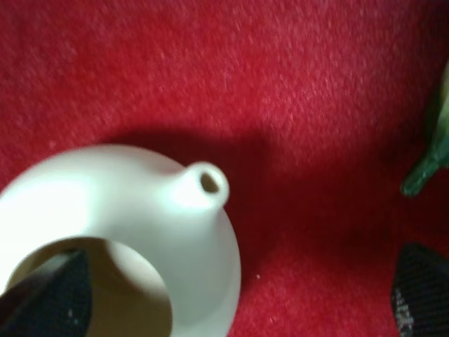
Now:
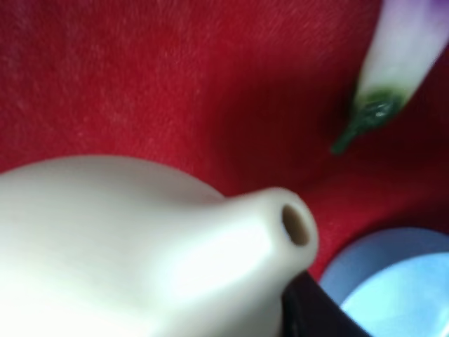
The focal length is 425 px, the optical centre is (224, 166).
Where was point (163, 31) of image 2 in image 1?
[160, 22]
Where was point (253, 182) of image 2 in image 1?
[286, 232]
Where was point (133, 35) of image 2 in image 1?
[119, 28]
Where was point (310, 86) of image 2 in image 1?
[368, 97]
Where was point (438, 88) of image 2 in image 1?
out of view
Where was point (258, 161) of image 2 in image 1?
[293, 203]
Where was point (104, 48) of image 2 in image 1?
[78, 46]
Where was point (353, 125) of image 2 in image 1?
[435, 153]
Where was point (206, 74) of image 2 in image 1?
[221, 81]
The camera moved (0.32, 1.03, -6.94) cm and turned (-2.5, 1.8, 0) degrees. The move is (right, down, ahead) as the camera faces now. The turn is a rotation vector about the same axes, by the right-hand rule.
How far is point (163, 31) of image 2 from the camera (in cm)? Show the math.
In image 1: (160, 22)
Lens distortion: small
With the camera's turn undone = (160, 22) rotated by (2.5, -1.8, 0) degrees = (145, 0)
Parallax in y = 0 − 31 = -31 px
Pixels from centre = 0 − 166 = -166 px
Depth = (focal length × move down − pixels from centre × move ahead) / parallax = (425 × 1.03 − (-166) × (-6.94)) / (-31) = (437.75 − 1152.04) / (-31) = -714.29 / (-31) = 23.0 cm
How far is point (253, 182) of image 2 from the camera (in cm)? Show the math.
In image 1: (286, 232)
Lens distortion: small
With the camera's turn undone = (286, 232) rotated by (2.5, -1.8, 0) degrees = (272, 213)
Parallax in y = 213 − 182 = 31 px
Pixels from centre = 213 − 166 = 47 px
Depth = (focal length × move down − pixels from centre × move ahead) / parallax = (425 × 1.03 − 47 × (-6.94)) / 31 = (437.75 − (-326.18)) / 31 = 763.93 / 31 = 24.6 cm
